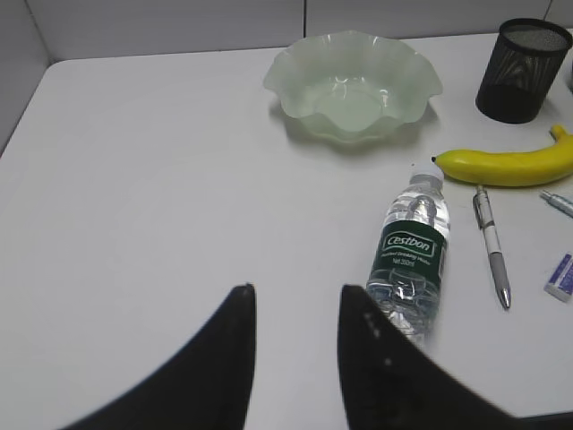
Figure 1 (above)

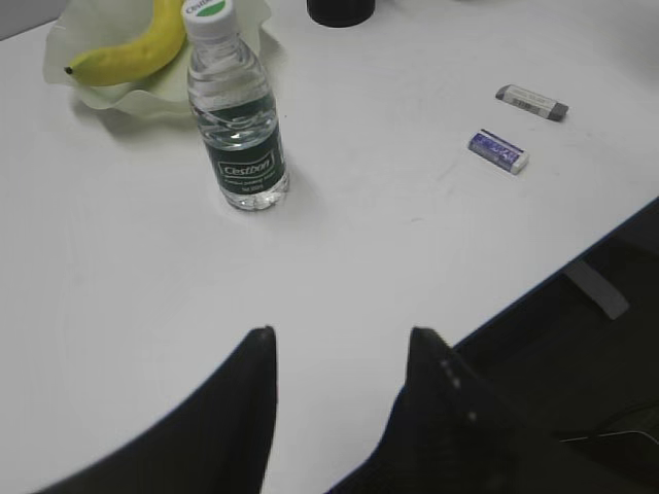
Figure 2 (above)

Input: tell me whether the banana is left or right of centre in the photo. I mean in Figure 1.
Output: right
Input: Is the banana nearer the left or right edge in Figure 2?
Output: left
